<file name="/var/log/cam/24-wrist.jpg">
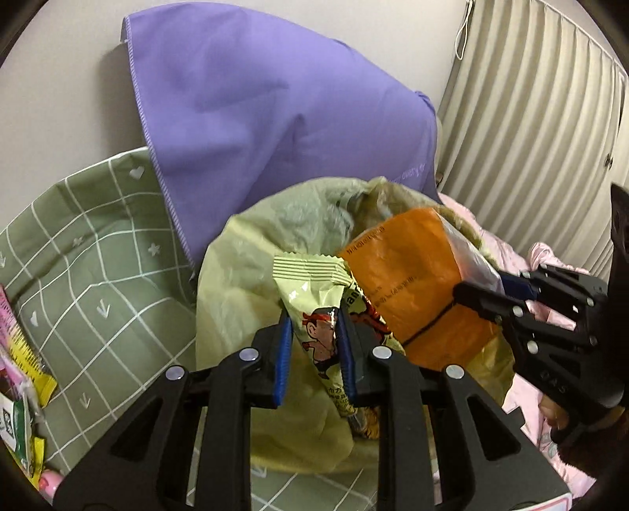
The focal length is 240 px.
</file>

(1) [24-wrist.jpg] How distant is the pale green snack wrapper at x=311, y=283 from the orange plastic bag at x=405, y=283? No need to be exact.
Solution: Approximately 7 centimetres
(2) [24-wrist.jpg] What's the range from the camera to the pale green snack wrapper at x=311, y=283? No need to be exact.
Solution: Approximately 12 centimetres
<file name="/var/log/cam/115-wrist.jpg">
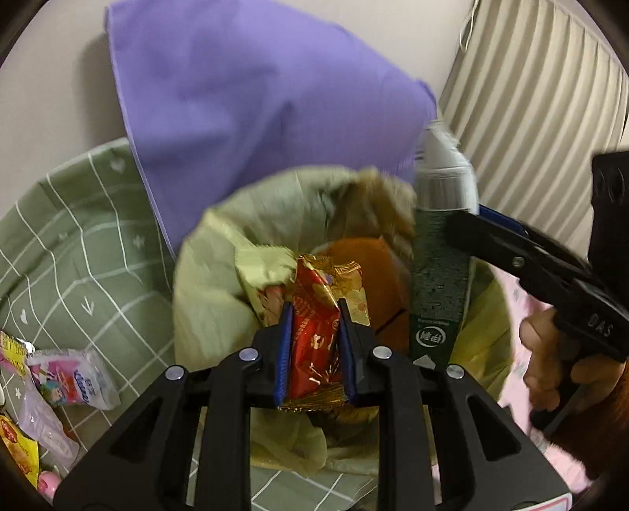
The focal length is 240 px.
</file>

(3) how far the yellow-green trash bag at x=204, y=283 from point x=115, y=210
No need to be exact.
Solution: Approximately 16 centimetres
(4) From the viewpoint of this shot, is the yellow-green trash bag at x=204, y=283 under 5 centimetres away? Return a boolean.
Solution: False
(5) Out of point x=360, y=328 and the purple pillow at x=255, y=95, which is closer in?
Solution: Point x=360, y=328
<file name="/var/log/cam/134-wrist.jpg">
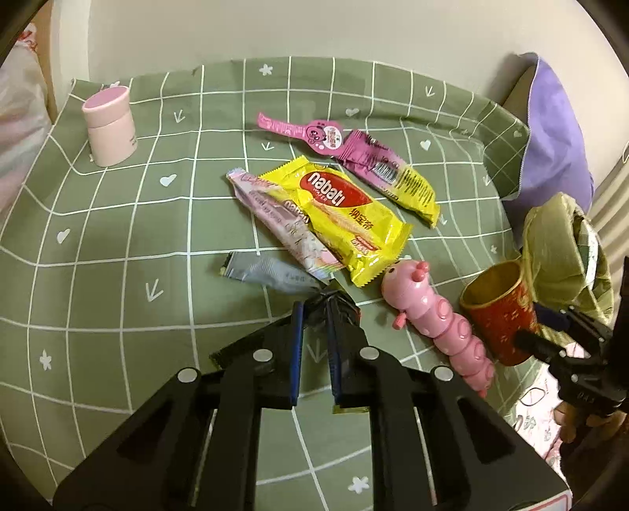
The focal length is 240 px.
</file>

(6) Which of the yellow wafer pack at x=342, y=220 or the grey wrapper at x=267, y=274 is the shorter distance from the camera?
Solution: The grey wrapper
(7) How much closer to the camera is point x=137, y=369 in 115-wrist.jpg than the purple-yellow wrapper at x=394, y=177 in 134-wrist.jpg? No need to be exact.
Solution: 9 centimetres
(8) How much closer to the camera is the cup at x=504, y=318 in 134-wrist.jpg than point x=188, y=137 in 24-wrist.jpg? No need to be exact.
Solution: 3 centimetres
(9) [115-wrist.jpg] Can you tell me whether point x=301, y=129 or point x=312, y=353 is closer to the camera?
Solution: Point x=312, y=353
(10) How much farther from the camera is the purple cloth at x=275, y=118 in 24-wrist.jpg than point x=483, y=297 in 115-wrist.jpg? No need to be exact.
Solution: 4 centimetres
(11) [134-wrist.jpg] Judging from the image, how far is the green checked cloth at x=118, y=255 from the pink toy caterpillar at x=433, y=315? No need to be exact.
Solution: Approximately 22 centimetres
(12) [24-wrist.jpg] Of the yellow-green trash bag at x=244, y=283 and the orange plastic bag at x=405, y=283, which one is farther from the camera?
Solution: The orange plastic bag
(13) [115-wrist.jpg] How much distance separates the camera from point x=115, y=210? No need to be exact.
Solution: Approximately 18 centimetres
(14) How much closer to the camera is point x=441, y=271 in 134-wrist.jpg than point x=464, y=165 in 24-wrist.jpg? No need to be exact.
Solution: 130 centimetres
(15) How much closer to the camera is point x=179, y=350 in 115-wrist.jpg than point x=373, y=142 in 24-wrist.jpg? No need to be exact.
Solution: 25 centimetres
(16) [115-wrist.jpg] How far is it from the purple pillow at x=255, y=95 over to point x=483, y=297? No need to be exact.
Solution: Approximately 26 centimetres
